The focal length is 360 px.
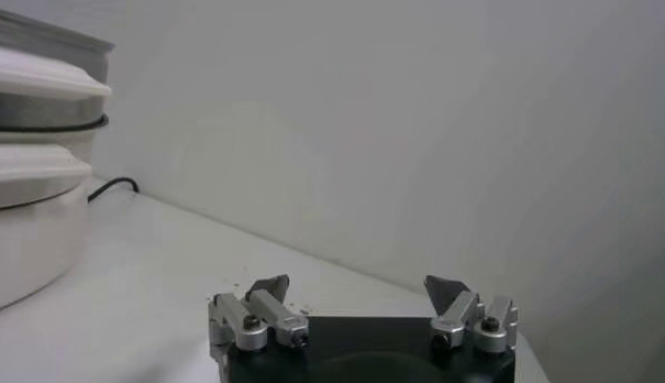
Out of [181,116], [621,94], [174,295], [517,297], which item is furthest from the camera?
[181,116]

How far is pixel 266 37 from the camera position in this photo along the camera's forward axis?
518 millimetres

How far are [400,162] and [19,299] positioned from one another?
0.42 m

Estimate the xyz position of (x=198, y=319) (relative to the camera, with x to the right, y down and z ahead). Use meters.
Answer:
(-0.126, 0.120, 0.338)

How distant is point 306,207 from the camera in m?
0.54

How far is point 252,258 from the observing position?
485mm

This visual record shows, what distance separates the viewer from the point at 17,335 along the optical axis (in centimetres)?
26.9

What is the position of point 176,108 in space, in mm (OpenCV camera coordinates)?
(-241, -128, 562)

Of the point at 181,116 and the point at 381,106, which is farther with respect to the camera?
the point at 181,116

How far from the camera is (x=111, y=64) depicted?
23.07 inches

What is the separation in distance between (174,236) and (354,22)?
0.37 metres

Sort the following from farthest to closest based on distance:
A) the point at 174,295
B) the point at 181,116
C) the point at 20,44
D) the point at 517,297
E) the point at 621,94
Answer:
the point at 181,116 → the point at 517,297 → the point at 621,94 → the point at 174,295 → the point at 20,44

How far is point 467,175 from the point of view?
0.48 meters

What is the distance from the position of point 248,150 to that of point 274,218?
10.9cm

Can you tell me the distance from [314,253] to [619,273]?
41.2cm

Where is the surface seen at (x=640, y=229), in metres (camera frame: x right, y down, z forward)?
(0.390, 0.048, 0.441)

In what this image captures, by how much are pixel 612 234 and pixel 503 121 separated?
0.665 feet

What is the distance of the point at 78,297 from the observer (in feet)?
1.06

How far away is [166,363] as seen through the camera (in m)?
0.28

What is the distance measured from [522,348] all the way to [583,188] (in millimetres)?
217

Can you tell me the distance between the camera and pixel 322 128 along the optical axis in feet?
1.68

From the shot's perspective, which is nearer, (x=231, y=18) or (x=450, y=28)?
(x=450, y=28)

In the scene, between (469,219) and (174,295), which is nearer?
(174,295)
